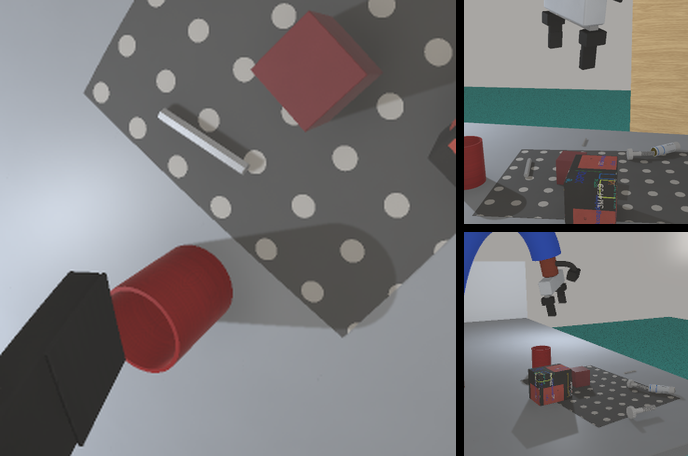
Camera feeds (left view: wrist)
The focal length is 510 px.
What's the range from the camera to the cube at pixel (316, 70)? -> Roughly 26.2 centimetres.
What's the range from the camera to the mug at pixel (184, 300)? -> Roughly 34.0 centimetres.
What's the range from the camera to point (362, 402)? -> Roughly 37.3 centimetres.
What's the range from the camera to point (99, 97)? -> Roughly 39.4 centimetres.
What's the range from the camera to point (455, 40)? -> Roughly 26.4 centimetres.
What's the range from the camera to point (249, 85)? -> Roughly 33.3 centimetres.
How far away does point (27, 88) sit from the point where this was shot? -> Roughly 43.0 centimetres.
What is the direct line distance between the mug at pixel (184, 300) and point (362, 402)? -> Roughly 16.3 centimetres.
